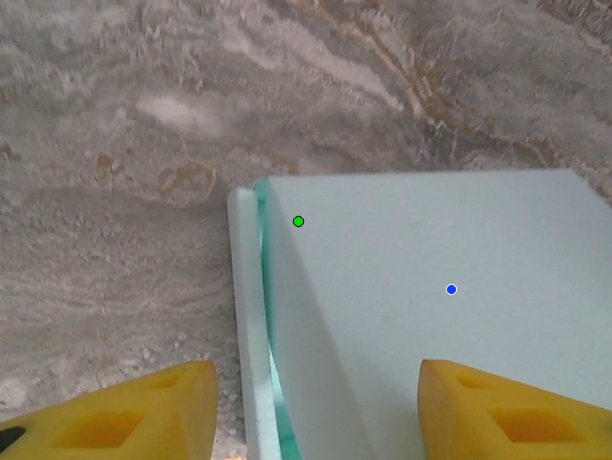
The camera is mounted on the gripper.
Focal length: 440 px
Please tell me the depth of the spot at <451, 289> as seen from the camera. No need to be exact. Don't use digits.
Thirteen centimetres
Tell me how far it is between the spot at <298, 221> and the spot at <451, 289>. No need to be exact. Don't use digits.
Five centimetres
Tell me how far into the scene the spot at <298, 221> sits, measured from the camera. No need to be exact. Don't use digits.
Thirteen centimetres
